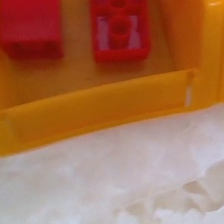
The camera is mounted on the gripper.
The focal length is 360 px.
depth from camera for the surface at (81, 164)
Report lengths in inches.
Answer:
Approximately 8.5 in.
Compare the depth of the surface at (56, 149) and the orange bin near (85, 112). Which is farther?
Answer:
The surface at (56, 149).
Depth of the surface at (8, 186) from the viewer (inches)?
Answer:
Approximately 8.4 in.
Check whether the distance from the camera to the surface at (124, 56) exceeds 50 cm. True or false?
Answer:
False.
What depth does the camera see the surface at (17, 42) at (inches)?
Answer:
Approximately 7.5 in.
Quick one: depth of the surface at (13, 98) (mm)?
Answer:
Approximately 209 mm.
